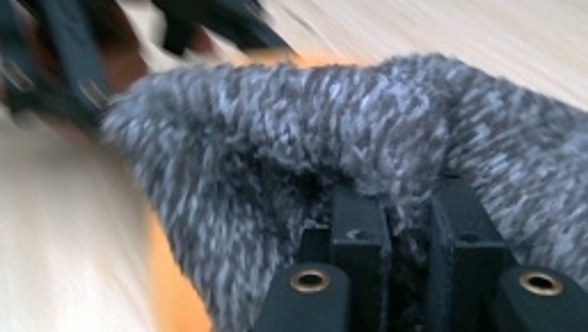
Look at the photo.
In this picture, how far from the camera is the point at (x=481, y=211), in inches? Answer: 3.1 in
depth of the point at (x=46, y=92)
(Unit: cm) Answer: 17.7 cm
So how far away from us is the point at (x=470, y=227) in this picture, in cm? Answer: 7.5 cm
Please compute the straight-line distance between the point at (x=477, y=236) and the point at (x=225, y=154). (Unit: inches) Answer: 2.4 in
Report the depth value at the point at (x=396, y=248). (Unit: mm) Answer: 87 mm
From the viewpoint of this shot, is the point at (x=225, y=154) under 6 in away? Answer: Yes
